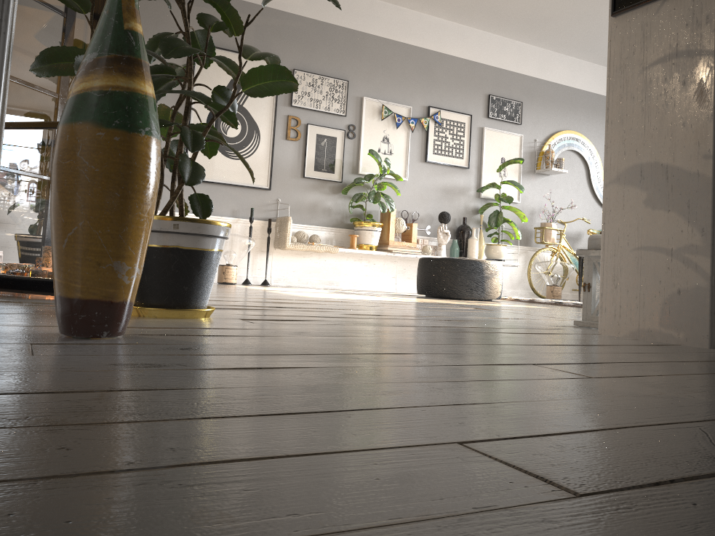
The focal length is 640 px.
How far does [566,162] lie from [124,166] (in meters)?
7.28

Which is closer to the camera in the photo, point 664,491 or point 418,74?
point 664,491

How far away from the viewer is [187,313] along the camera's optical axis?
1905mm

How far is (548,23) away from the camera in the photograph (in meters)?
6.85

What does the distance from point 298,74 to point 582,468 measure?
589 cm

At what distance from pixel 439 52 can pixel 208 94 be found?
8.74 feet

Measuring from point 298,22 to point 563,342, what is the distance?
5053 millimetres

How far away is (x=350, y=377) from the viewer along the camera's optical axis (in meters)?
1.04

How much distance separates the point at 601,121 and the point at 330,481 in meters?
8.43

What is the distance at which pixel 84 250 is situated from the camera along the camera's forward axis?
1.26 metres

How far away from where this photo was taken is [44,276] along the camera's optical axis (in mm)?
2425

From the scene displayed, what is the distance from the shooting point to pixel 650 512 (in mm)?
500

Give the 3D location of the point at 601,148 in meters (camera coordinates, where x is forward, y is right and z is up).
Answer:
(8.10, 3.10, 1.51)

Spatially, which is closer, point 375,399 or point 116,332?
point 375,399

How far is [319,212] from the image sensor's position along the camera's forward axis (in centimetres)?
624

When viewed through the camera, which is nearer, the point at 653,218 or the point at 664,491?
the point at 664,491

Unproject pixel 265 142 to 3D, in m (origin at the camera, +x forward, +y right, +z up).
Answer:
(5.93, -0.86, 1.17)

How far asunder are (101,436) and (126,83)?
893 millimetres

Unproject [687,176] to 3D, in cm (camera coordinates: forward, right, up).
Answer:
(207, 107, 30)

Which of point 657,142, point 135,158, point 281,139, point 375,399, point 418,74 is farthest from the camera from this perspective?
point 418,74

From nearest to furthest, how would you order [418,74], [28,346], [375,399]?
[375,399]
[28,346]
[418,74]

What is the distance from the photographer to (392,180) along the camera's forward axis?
6.63 meters

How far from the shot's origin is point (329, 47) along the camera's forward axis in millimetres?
6249
